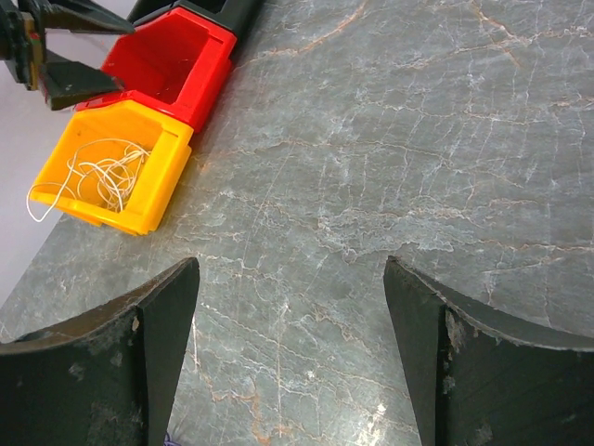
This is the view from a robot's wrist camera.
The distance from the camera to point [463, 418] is 8.3 cm.
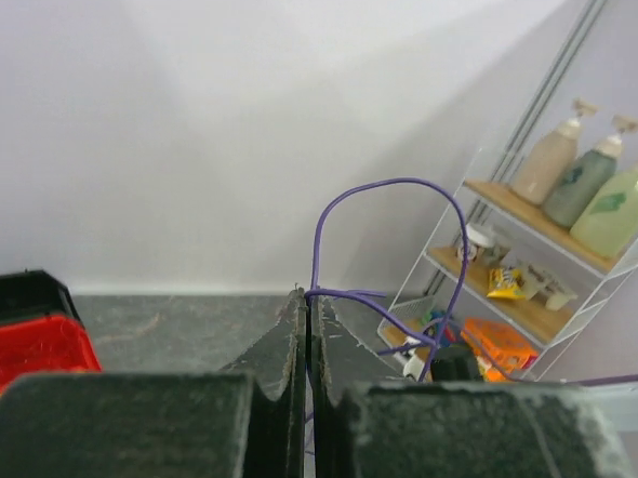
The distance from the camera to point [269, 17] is 70.1 cm.
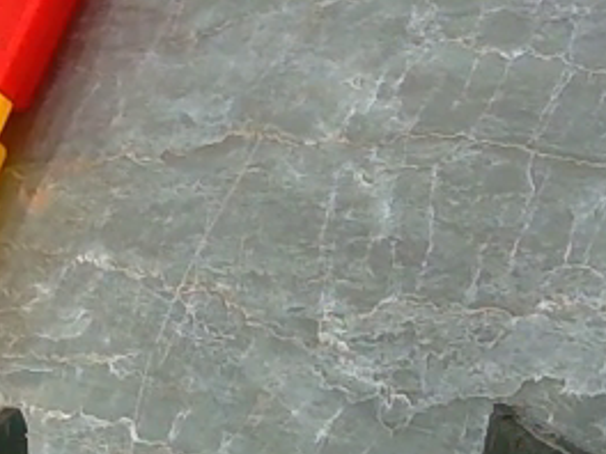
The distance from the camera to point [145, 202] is 34.2 cm.
